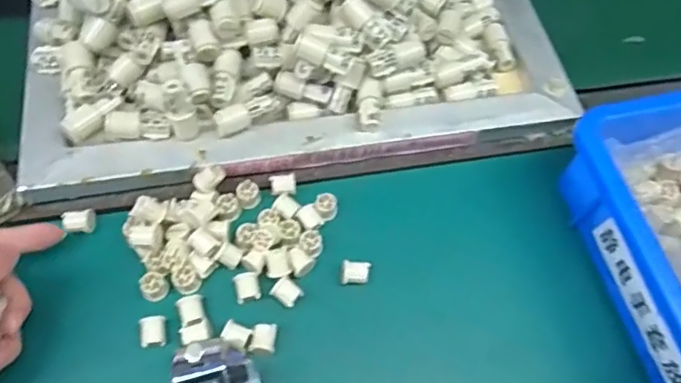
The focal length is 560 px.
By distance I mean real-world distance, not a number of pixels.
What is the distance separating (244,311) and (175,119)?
14.1 cm

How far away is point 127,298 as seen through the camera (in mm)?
361

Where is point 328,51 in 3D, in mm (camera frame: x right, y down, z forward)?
(-9, -97, 385)

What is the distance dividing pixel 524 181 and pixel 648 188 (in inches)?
3.34

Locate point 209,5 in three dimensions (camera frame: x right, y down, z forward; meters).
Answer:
(-0.092, -0.131, 0.393)

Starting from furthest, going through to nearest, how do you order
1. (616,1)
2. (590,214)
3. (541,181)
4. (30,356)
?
(616,1) → (541,181) → (590,214) → (30,356)

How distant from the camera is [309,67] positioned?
400mm

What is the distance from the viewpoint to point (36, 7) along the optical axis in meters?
0.446

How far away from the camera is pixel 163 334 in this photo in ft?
1.162

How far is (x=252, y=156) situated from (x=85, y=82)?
0.407 feet

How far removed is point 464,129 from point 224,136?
0.179m

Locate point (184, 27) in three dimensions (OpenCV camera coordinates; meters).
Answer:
(-0.114, -0.120, 0.407)

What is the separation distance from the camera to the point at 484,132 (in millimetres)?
435

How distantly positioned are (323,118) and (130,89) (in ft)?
0.467

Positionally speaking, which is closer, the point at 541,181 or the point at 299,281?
the point at 299,281

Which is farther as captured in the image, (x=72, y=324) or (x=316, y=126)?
(x=316, y=126)

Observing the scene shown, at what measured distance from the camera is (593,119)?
1.212 feet

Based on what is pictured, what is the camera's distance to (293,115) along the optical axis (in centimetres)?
42.1

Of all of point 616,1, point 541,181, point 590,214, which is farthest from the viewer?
point 616,1

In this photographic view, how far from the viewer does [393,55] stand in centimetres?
41.2

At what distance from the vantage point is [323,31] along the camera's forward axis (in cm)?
40.2

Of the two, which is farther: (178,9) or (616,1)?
(616,1)

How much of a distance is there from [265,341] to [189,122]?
16.2 cm
